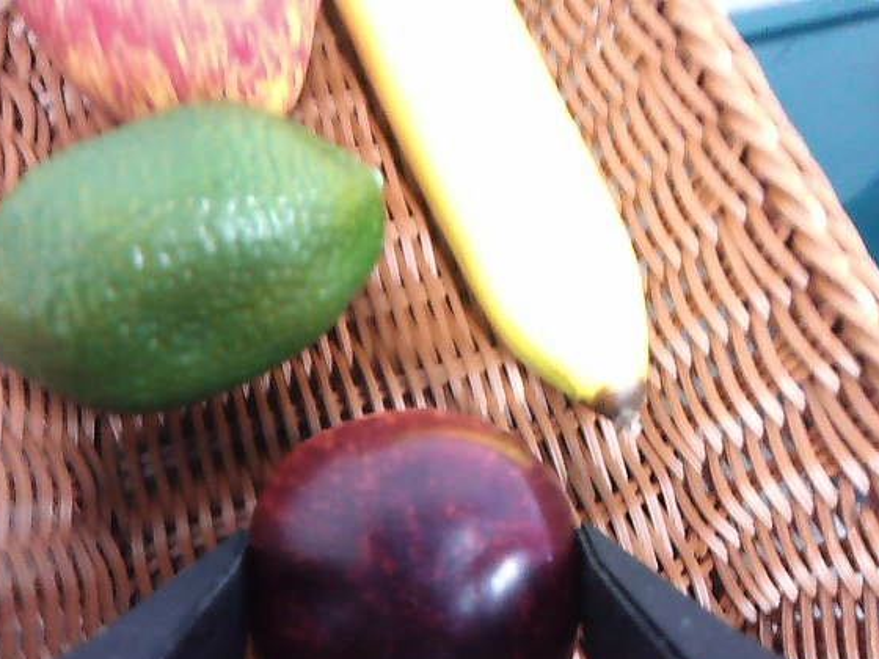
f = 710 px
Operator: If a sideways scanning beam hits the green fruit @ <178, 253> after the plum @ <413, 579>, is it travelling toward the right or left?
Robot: left
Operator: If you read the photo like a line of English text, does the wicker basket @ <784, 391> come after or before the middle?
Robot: after
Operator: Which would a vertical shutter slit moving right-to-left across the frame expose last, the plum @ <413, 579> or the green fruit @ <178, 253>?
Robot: the green fruit
